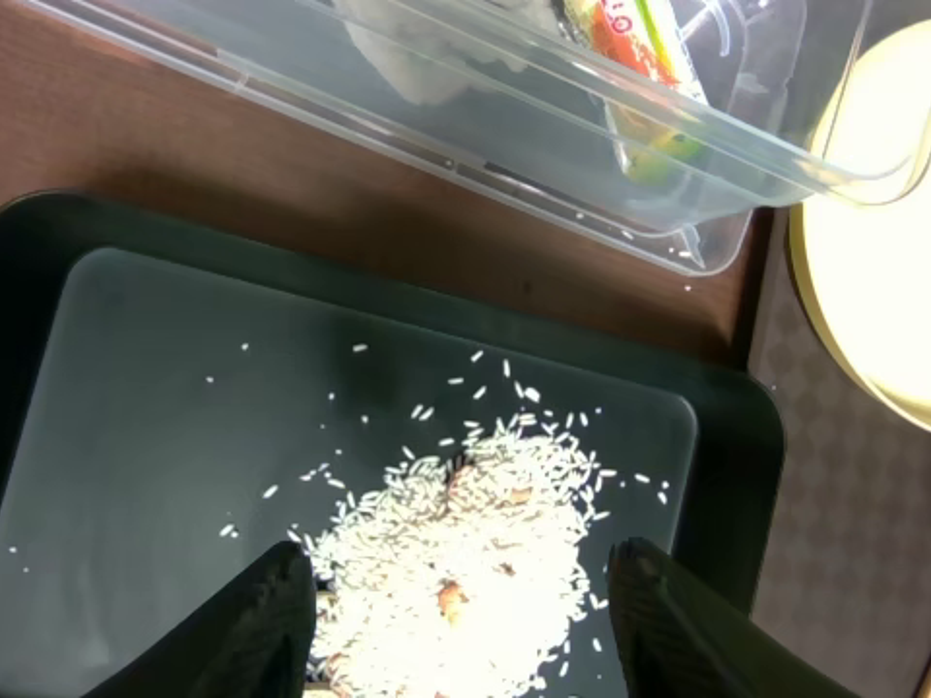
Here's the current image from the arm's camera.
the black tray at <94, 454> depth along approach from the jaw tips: 11 centimetres
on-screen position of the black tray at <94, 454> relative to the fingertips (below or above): above
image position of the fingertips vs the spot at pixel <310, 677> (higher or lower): higher
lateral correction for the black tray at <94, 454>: left
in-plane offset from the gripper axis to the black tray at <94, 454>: left: 12 centimetres, down: 6 centimetres
